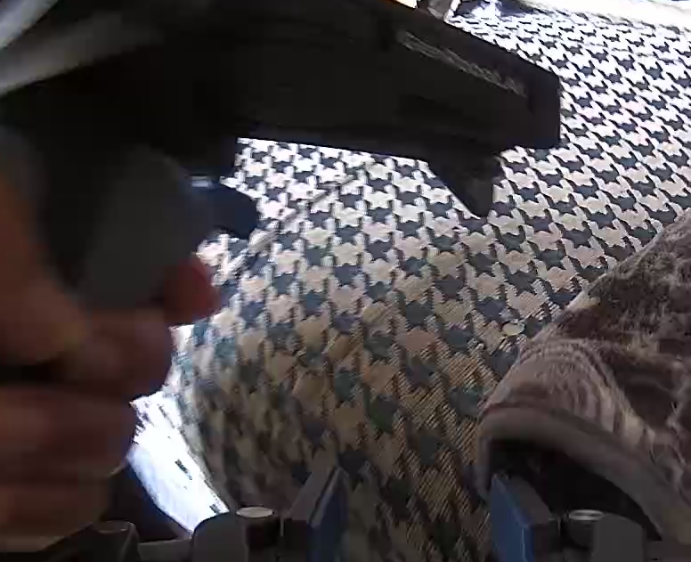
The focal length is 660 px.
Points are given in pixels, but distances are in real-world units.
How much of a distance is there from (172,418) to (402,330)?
0.122 m

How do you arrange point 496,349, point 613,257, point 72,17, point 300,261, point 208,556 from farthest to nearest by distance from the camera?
point 300,261, point 613,257, point 496,349, point 72,17, point 208,556

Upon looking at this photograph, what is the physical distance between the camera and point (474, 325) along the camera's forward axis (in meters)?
0.264

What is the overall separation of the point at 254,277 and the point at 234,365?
52mm

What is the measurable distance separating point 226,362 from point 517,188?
0.585ft

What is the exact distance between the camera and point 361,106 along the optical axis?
152 millimetres

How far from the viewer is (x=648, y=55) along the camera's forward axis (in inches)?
18.98

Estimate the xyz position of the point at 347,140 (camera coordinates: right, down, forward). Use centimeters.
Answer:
(0.0, -3.5, 16.5)

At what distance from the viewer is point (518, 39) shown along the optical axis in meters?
0.533

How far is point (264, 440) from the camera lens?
0.263 m

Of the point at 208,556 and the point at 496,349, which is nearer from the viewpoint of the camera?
the point at 208,556

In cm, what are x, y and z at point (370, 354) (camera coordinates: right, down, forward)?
(1.0, 3.0, 26.6)

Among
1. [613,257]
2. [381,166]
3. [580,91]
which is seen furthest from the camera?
[580,91]

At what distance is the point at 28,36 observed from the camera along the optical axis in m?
0.105

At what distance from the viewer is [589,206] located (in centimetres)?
32.1

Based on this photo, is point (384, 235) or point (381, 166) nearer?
point (384, 235)

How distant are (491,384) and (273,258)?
0.142 meters

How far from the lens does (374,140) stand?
165 millimetres

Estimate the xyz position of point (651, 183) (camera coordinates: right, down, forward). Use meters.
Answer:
(0.164, -0.055, 0.330)

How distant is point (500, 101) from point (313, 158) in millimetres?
270

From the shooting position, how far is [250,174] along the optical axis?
41.3 centimetres

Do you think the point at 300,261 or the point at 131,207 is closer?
the point at 131,207

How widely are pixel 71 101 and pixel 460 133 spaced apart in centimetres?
9.2
